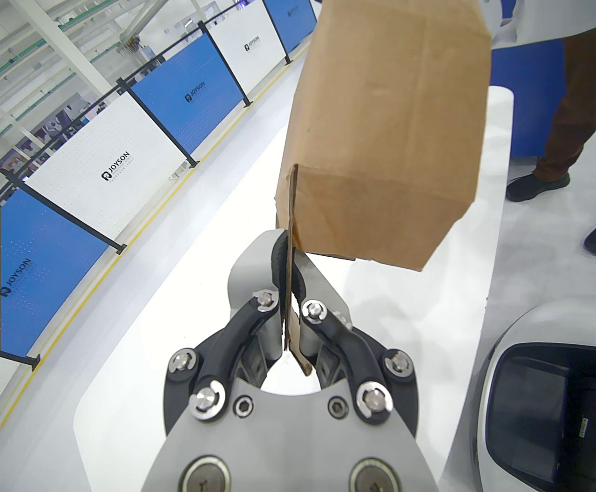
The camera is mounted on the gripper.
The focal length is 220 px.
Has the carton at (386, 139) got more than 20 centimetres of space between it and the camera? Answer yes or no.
no
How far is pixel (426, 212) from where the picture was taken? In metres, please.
0.098 metres
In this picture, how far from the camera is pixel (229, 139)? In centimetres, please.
286.1 centimetres
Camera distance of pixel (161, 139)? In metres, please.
2.522 metres
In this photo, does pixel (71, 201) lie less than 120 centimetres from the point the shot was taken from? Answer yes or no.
no
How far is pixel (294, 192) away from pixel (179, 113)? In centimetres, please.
330.4 centimetres
